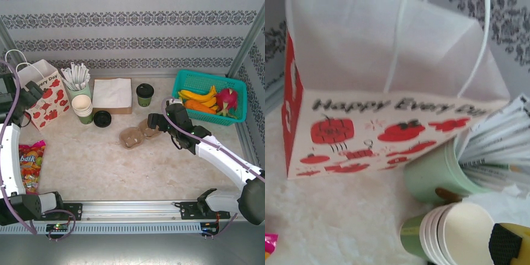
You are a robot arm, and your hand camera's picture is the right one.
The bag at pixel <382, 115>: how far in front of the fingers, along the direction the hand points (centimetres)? About 15 centimetres along the axis.
